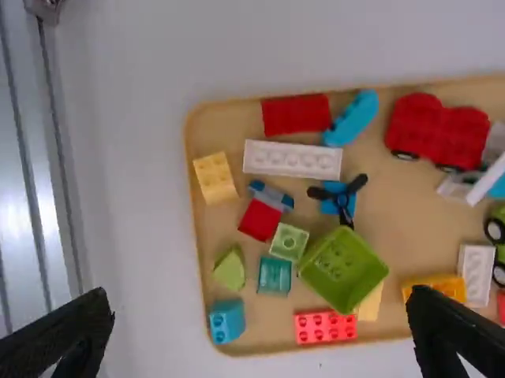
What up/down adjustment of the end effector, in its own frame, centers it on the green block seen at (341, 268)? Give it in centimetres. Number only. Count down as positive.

+12.9

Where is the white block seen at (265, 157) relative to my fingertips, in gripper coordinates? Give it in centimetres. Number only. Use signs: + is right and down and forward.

[+0.6, +3.2, +22.1]

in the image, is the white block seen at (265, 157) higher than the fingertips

yes

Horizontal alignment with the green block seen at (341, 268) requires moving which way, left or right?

right

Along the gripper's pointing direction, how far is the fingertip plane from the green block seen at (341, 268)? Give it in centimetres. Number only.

17.0

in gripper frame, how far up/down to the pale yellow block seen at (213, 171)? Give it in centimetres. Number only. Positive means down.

+4.1

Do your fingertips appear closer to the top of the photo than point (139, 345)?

yes

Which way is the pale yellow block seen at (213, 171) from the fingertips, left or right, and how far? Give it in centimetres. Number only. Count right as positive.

-4.5

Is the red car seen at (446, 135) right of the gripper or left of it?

right

